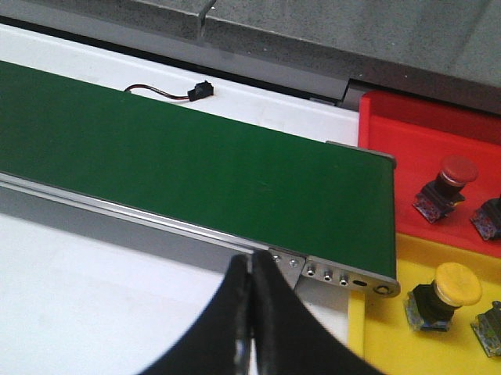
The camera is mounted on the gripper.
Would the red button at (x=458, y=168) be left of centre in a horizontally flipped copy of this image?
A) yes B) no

A) yes

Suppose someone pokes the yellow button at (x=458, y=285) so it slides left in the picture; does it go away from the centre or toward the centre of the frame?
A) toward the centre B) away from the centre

A) toward the centre

